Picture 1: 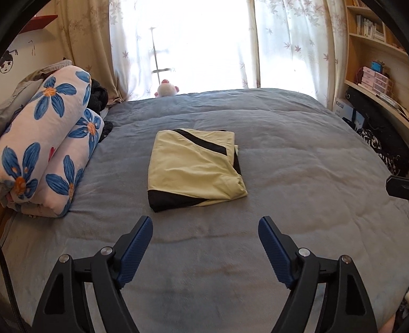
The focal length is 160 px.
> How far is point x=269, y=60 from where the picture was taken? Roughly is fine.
roughly 0.96 m
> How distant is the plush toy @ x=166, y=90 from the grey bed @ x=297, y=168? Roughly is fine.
roughly 1.09 m
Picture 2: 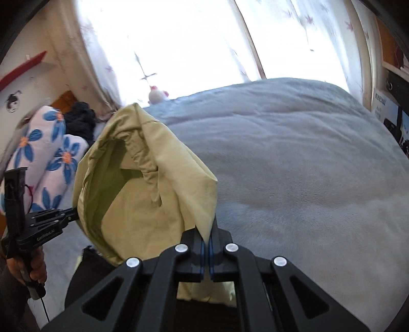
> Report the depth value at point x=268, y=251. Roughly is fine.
roughly 0.22 m
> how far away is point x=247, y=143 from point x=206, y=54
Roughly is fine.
roughly 0.69 m
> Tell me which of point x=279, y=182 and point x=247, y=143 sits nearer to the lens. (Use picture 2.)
point x=279, y=182
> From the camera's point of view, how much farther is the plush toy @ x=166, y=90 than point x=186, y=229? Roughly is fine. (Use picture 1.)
roughly 0.77 m
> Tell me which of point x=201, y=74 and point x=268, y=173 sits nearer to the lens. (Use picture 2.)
point x=268, y=173
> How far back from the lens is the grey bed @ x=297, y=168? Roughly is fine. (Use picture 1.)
roughly 0.51 m
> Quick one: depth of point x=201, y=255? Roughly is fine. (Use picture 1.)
roughly 0.34 m
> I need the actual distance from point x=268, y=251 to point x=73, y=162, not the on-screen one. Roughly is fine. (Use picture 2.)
roughly 0.95 m
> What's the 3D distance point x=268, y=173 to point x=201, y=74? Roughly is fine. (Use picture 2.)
roughly 0.81 m
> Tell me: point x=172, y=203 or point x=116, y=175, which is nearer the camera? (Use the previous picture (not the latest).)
point x=172, y=203
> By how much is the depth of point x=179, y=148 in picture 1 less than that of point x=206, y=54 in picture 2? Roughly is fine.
0.21 m
